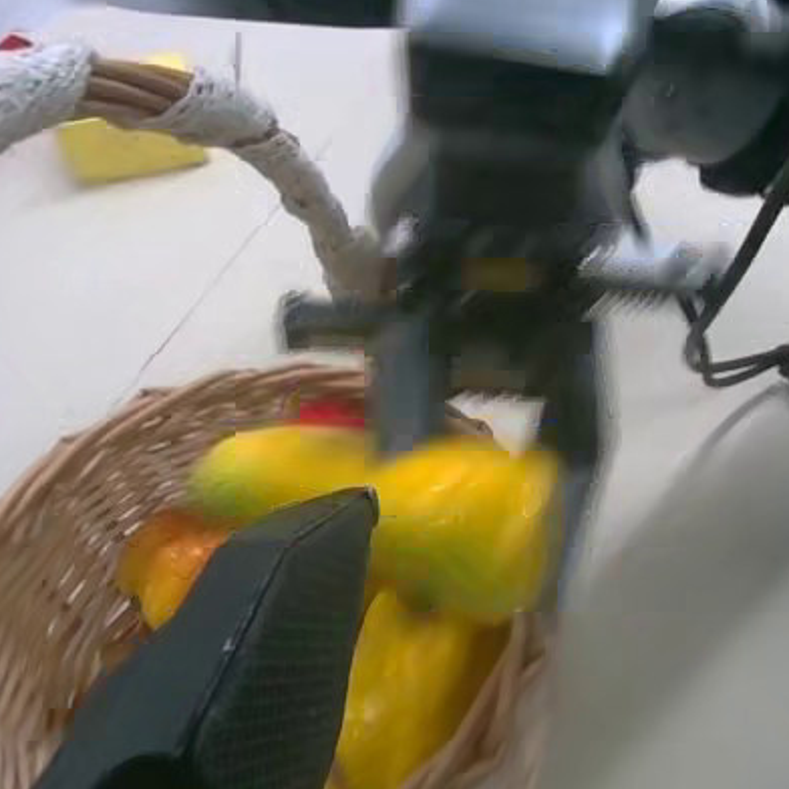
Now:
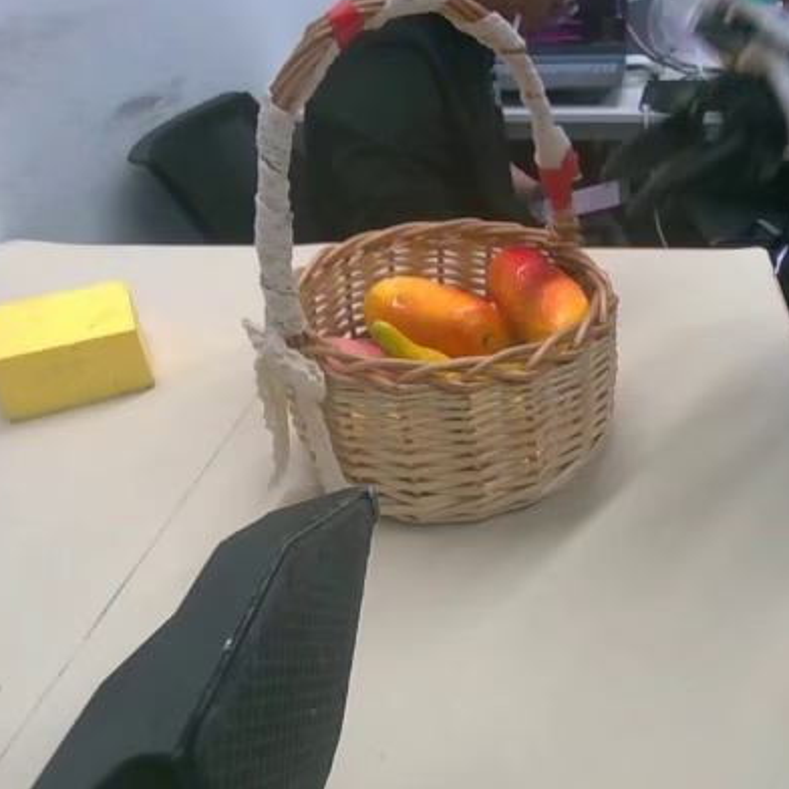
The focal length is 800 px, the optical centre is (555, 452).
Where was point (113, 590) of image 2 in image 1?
[157, 344]
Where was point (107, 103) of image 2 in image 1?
out of view
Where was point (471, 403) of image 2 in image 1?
moved
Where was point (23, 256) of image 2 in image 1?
[95, 21]
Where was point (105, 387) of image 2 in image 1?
[162, 159]
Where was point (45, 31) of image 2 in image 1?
out of view
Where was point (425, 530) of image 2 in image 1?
hidden
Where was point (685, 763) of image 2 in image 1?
[617, 539]
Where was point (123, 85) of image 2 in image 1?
out of view
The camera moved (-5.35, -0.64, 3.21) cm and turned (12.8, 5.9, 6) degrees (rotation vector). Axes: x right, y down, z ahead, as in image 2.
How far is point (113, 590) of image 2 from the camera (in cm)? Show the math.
Same point in image 1: (157, 344)
Lens distortion: small
Without the rotation = (157, 344) rotated by (-12.8, -5.9, -6) degrees = (48, 572)
Shift in x = 48 - 113 = -65 px
Pixels from centre = 48 - 555 = -507 px
Depth = (focal length * move right - pixels from centre * move ahead) / shift = (800 * (-5.35) - (-507) * 3.21) / (-65) = (-4280 - (-1627.47)) / (-65) = -2652.53 / (-65) = 40.8 cm
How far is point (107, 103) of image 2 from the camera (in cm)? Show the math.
Same point in image 1: out of view, so can't triangulate
Depth by eye: about 90.7 cm
